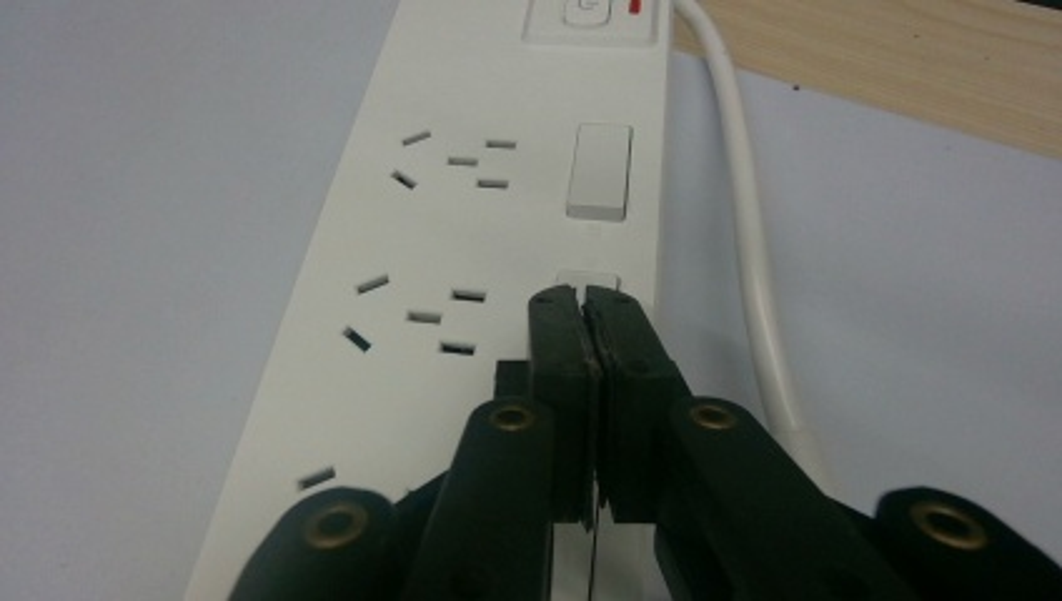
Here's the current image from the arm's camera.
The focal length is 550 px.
If the camera pans steadily, which direction, right or left, keeps the wooden strip at 950,61 in view the longest? Format: JSON
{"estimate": "right"}
A puck slides from the wooden strip at 950,61 horizontally toward the left border of the image. Will it go over the image's central vertical line? Format: JSON
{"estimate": "yes"}
